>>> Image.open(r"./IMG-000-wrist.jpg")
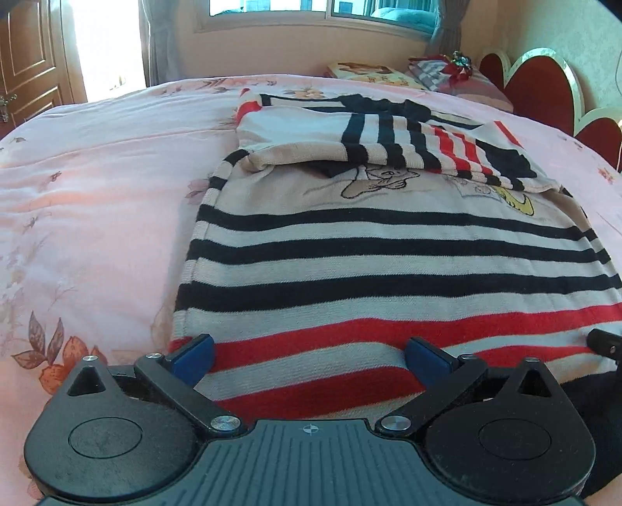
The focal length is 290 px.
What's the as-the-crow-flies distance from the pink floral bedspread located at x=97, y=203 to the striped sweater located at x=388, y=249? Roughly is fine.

27 cm

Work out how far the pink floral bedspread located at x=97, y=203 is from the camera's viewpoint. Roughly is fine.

23 cm

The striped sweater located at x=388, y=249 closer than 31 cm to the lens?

yes

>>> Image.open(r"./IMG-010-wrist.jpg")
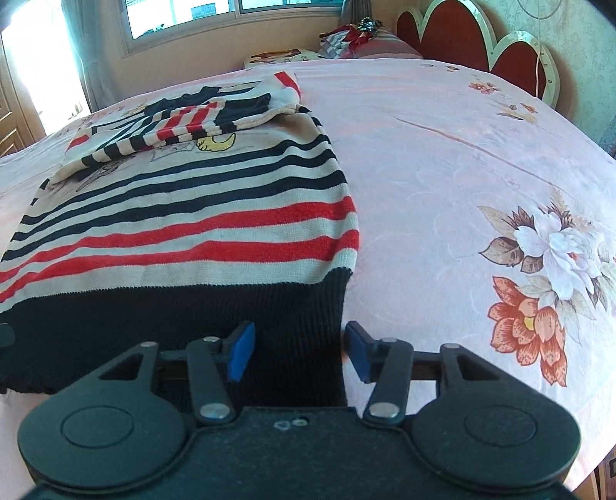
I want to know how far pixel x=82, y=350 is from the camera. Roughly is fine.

14 cm

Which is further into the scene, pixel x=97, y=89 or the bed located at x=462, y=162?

pixel x=97, y=89

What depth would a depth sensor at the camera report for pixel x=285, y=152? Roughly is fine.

28 cm

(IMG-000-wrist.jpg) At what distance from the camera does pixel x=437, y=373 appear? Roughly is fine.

10 cm

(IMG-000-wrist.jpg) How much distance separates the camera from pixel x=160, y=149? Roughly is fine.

30 cm

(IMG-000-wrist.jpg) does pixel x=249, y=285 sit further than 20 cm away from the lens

no

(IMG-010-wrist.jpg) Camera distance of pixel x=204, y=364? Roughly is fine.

8 cm

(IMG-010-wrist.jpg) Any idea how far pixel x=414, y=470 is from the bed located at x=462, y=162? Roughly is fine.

32 cm

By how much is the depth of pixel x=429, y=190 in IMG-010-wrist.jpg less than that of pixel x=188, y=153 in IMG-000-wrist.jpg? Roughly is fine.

5 cm

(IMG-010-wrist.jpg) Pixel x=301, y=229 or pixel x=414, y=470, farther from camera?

pixel x=301, y=229

